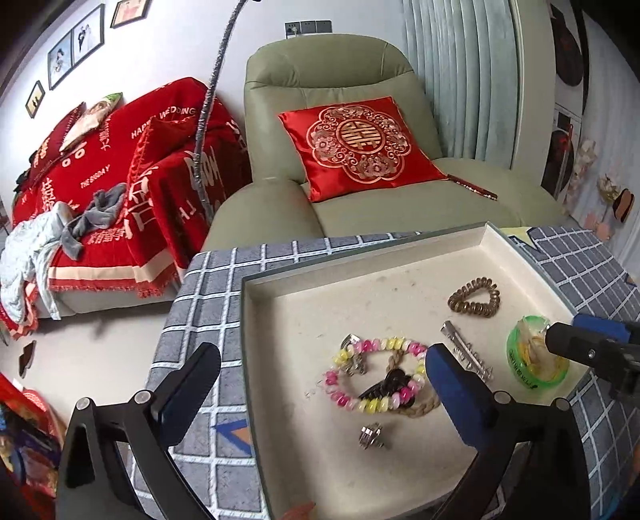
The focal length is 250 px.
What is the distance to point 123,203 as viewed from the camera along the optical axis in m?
0.689

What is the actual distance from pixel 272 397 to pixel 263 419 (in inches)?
0.88

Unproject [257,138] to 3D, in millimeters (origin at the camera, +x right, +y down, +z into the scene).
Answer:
(-237, -487, 776)

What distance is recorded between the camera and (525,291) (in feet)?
0.676

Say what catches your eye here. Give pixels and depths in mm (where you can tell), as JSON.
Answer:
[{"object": "white tray", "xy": [279, 400], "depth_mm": 162}, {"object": "green round dish", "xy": [536, 362]}, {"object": "red blanket", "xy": [119, 180]}, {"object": "red cushion", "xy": [360, 144], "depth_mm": 629}, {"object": "silver clip", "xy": [466, 352], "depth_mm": 167}, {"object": "green armchair", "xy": [320, 80], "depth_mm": 723}]

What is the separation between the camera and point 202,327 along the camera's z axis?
222 mm

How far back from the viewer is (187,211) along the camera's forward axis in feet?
1.894

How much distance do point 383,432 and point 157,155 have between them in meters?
0.912

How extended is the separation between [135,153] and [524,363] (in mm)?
1044

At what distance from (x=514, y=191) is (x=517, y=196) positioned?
0.028 m

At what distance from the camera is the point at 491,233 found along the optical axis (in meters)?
0.246

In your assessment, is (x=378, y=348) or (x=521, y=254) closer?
(x=378, y=348)

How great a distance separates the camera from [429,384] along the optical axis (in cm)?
15.4

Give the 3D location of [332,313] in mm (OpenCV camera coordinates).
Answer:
(9, 35, 218)

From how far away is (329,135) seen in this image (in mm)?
637

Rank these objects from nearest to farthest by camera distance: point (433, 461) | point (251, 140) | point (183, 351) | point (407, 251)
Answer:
point (433, 461) → point (183, 351) → point (407, 251) → point (251, 140)

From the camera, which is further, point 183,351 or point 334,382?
point 183,351

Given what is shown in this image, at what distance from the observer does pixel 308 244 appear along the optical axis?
11.77 inches
